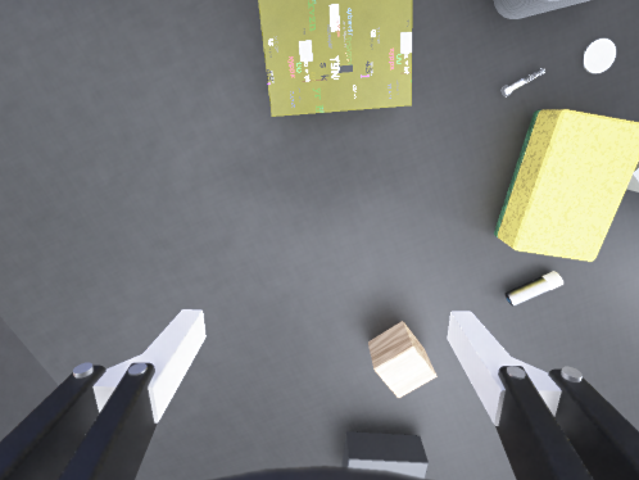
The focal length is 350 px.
proximity winner the box seen at x=336, y=18 vs the sponge seen at x=569, y=182 - the box
viewer distance to the battery seen at x=534, y=288 - 337mm
3D dist the spot at x=108, y=223 to the sponge seen at x=569, y=182 - 395mm
